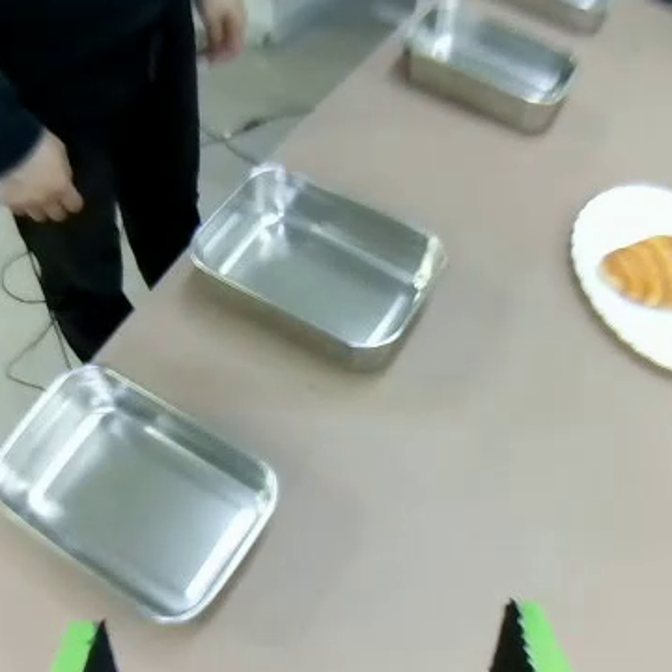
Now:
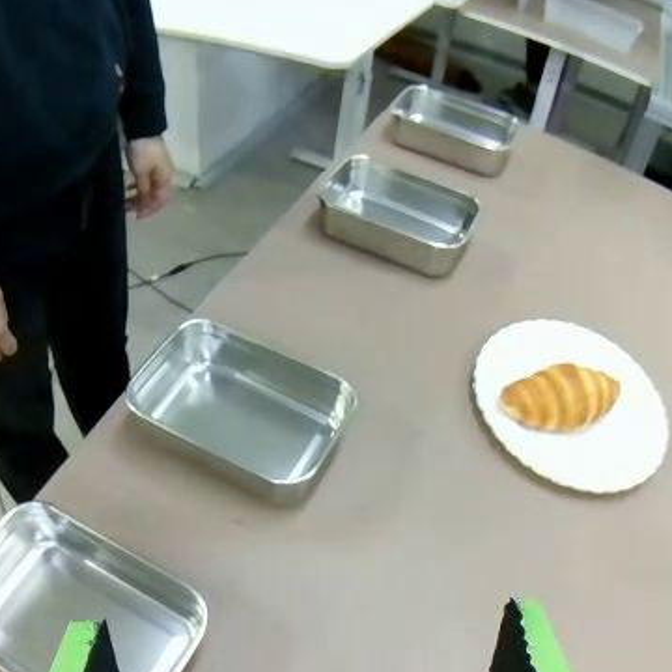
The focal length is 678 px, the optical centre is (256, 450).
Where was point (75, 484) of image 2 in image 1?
[137, 345]
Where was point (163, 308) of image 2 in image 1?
[236, 166]
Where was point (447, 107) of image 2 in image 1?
out of view
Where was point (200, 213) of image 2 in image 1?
[275, 69]
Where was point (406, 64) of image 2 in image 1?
out of view
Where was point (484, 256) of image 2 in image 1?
[580, 116]
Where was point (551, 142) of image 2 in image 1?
[648, 4]
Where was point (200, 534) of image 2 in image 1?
[271, 399]
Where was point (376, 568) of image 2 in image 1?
[461, 443]
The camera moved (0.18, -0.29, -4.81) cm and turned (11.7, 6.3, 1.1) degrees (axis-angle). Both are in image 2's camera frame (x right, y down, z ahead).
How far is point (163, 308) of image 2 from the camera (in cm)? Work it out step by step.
In image 1: (236, 166)
Lens distortion: too large to triangulate
Depth ≈ 195.4 cm
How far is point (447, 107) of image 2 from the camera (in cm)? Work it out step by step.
In image 1: out of view, so can't triangulate
Depth ≈ 92.0 cm
